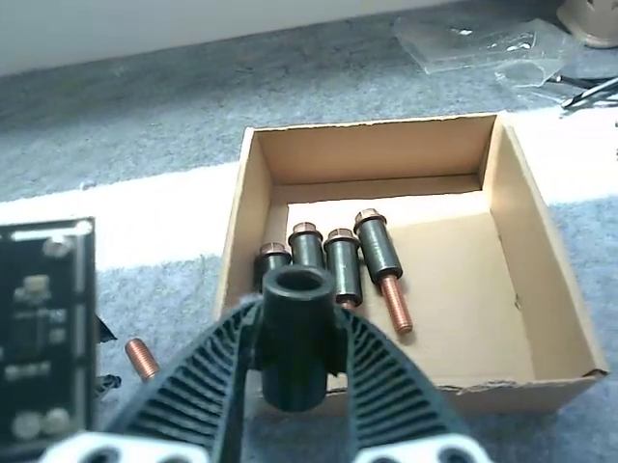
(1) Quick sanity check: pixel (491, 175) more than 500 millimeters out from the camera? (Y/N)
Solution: N
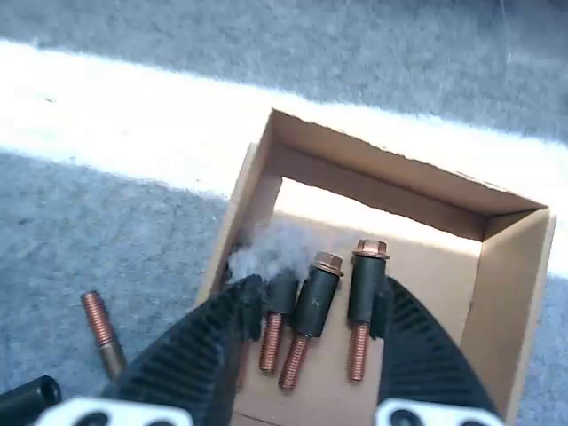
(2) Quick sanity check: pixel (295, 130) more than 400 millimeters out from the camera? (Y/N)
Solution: N
